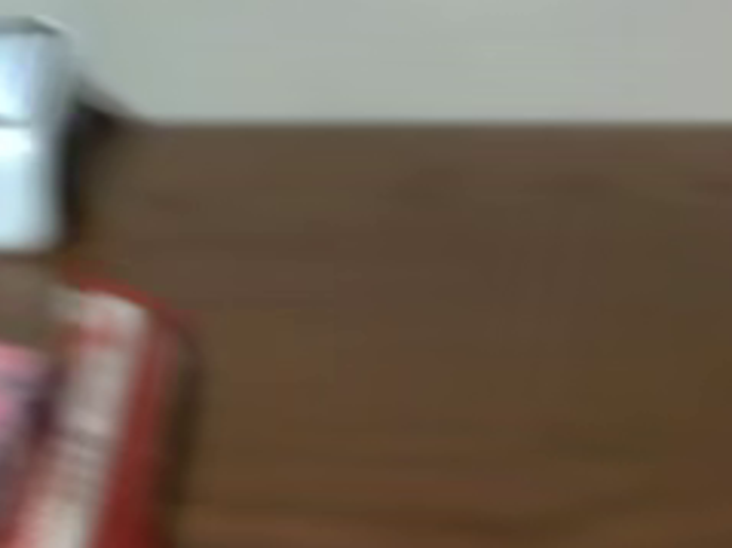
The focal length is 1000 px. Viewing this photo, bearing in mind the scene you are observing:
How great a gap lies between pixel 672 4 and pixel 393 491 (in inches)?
14.16

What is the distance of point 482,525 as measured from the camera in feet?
1.145

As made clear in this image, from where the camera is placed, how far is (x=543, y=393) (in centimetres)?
40.9

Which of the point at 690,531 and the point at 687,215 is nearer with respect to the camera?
the point at 690,531

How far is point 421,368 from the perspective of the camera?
0.421 meters

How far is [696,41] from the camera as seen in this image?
1.941ft

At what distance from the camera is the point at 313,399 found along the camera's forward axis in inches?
15.84

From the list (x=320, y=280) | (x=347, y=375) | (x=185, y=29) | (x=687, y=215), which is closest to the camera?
(x=347, y=375)

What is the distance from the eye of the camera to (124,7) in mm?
583

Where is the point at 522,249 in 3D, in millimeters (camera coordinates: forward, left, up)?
(499, -75, 13)

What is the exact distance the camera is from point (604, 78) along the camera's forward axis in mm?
604

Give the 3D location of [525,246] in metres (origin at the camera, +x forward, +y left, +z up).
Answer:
(0.502, -0.077, 0.015)

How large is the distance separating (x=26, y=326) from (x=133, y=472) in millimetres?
140

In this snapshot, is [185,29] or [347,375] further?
[185,29]

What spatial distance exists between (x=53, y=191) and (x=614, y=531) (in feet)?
0.995

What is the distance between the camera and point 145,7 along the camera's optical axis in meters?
0.583

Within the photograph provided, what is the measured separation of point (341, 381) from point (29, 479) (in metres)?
0.136

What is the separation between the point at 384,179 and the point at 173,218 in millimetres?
122

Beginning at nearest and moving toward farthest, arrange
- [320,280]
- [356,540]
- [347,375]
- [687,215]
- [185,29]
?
1. [356,540]
2. [347,375]
3. [320,280]
4. [687,215]
5. [185,29]

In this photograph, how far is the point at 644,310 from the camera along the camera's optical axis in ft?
1.499

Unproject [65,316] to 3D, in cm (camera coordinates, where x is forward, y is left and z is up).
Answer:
(44.6, 13.7, -1.9)

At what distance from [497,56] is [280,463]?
0.322 m

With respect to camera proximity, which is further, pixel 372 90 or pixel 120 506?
pixel 372 90
